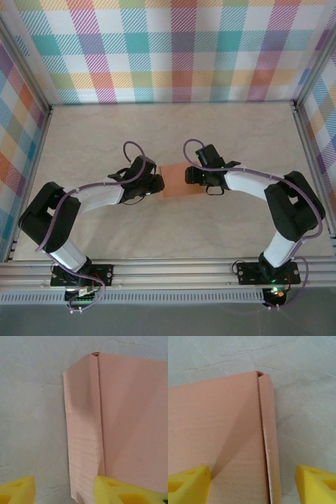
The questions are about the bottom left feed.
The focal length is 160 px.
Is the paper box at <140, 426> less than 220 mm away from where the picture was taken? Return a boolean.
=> true
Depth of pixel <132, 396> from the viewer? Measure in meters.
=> 0.106 m
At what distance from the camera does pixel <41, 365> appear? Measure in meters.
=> 0.121 m
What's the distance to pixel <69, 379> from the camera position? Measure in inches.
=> 4.6 in
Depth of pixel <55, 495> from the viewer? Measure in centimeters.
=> 12.4 cm
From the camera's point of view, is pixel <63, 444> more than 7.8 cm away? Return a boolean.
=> true
